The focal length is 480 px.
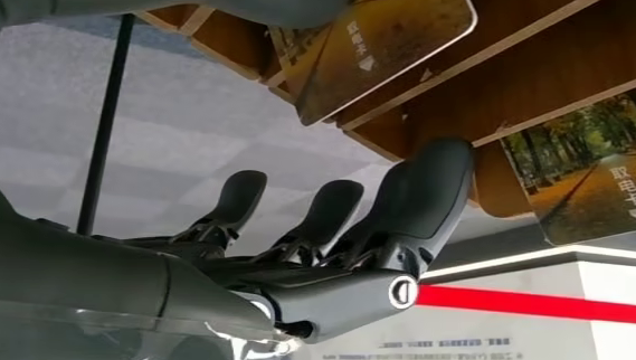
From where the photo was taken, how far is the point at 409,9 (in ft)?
0.32

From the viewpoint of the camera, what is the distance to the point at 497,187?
0.527 ft

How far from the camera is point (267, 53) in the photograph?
5.54 inches

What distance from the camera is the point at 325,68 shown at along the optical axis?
115 mm

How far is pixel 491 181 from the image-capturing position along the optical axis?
162 millimetres
